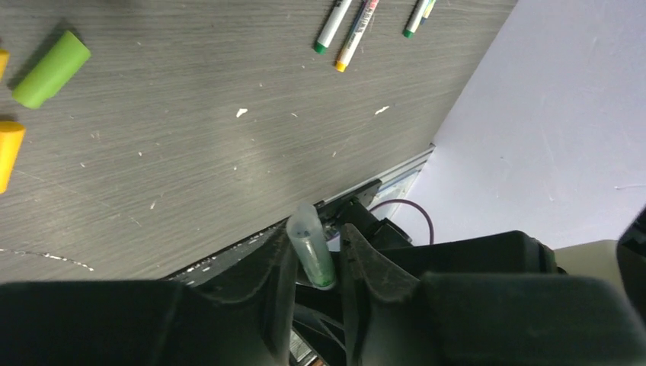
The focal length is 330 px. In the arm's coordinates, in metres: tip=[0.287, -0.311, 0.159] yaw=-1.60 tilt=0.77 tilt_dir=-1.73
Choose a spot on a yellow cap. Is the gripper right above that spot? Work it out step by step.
Yellow cap: at (12, 131)
Going straight down, the gripper lands at: (164, 81)
Error right in the picture ≈ -0.079 m
Error up in the picture ≈ 0.018 m (measured in the arm's xy plane; from this camera angle, the point appears below the landing spot)
Picture right, in the arm's axes = (cos(yaw), sin(yaw)) = (cos(-1.60), sin(-1.60)) = (-0.029, -1.000)
Picture up, in the arm's axes = (-sin(yaw), cos(yaw)) = (1.000, -0.029)
Move = error right * picture right + error up * picture up = -0.079 * (-0.029, -1.000) + 0.018 * (1.000, -0.029) = (0.020, 0.078) m
Goal = tip + move = (0.287, -0.311) + (0.020, 0.078) = (0.307, -0.233) m
Distance to move = sqrt(0.020^2 + 0.078^2) = 0.081 m
Lined up (within 0.02 m)? 0.081 >= 0.02, so no
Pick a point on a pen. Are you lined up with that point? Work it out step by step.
Pen: at (324, 43)
Going straight down, the gripper lands at: (164, 81)
Error right in the picture ≈ 0.128 m
Error up in the picture ≈ -0.022 m (measured in the arm's xy plane; from this camera angle, the point appears above the landing spot)
Picture right, in the arm's axes = (cos(yaw), sin(yaw)) = (cos(-1.60), sin(-1.60)) = (-0.029, -1.000)
Picture up, in the arm's axes = (-sin(yaw), cos(yaw)) = (1.000, -0.029)
Move = error right * picture right + error up * picture up = 0.128 * (-0.029, -1.000) + (-0.022) * (1.000, -0.029) = (-0.026, -0.127) m
Goal = tip + move = (0.287, -0.311) + (-0.026, -0.127) = (0.261, -0.438) m
Distance to move = sqrt((-0.026)^2 + (-0.127)^2) = 0.130 m
Lined up (within 0.02 m)? 0.130 >= 0.02, so no
